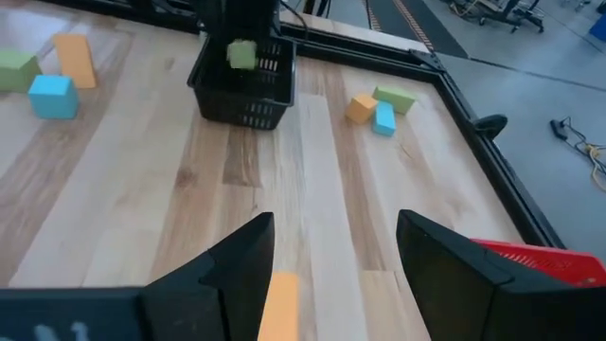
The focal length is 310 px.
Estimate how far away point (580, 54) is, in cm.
427.1
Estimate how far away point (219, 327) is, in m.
0.060
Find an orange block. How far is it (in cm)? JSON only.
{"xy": [277, 303], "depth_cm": 21.9}
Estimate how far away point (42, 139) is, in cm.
28.7
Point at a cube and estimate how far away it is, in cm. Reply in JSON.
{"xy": [240, 54], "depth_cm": 39.2}
